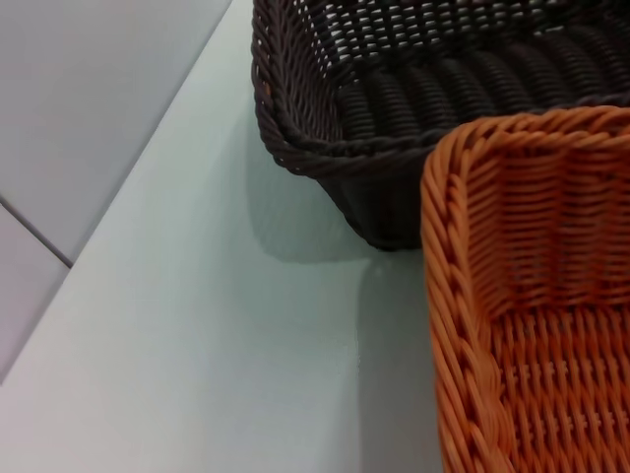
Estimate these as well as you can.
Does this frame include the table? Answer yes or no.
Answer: yes
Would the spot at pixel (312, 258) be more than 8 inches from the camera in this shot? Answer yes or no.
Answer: yes
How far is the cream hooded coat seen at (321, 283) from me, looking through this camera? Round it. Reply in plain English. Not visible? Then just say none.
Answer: none
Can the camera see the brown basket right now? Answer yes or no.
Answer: yes
